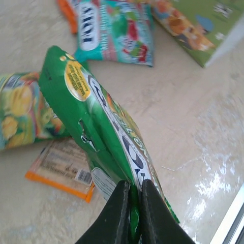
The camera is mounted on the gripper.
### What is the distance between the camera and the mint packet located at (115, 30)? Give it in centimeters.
35.8 cm

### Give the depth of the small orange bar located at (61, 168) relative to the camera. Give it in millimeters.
289 mm

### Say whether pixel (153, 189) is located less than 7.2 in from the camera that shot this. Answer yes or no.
Yes

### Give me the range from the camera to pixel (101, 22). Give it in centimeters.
36.1 cm

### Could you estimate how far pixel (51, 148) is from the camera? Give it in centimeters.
29.8 cm

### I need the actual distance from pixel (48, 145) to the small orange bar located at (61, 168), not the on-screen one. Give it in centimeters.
4.2 cm

